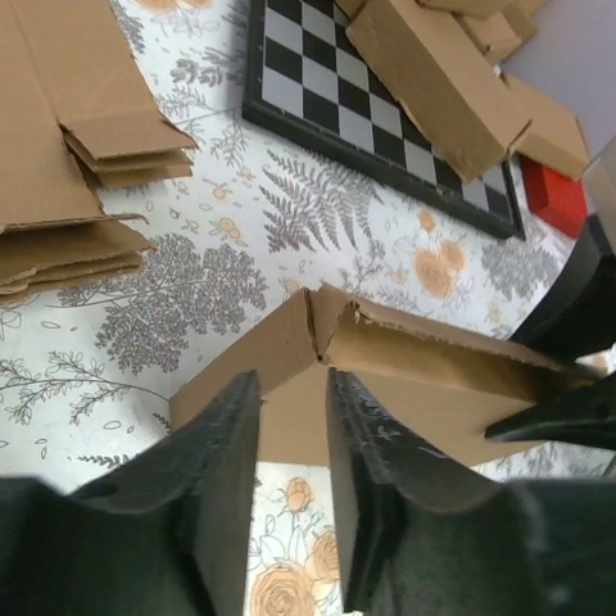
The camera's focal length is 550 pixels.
How far laterally do the gripper fingers have to travel to be aligned with the chequered board at [317, 99], in m?
Answer: 0.013 m to the right
Would moving the gripper 0.84 m in its pointing direction leave it still before the box at [419, 51]?
A: Yes
B: No
Answer: B
Let me know the depth of the chequered board at [317, 99].
A: 1.127 m
B: 0.706 m
C: 0.442 m
Answer: C
Say whether the box at [419, 51] is left of the gripper.
A: Yes
B: No
Answer: B
